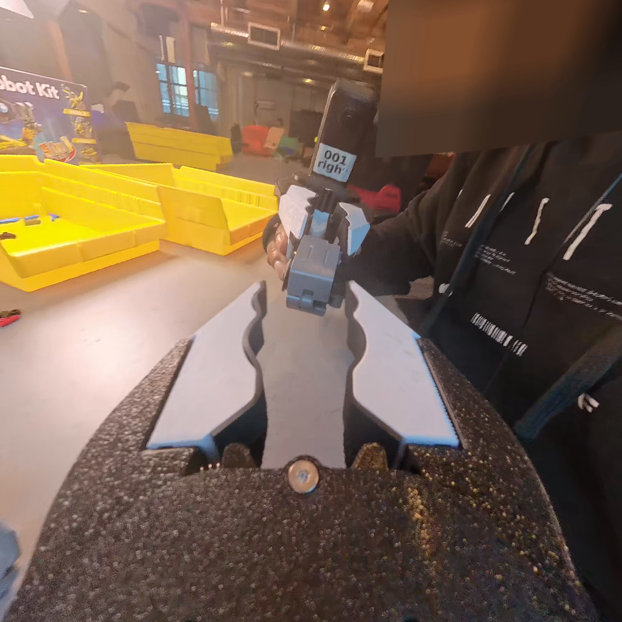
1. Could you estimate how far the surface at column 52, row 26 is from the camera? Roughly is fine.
It's about 48 centimeters away.
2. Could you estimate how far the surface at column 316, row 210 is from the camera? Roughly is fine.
It's about 26 centimeters away.
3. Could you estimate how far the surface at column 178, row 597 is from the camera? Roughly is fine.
It's about 4 centimeters away.
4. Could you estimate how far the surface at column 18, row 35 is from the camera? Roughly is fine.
It's about 45 centimeters away.
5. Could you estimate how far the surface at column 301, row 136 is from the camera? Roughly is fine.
It's about 392 centimeters away.
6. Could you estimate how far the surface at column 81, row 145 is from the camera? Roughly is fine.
It's about 54 centimeters away.
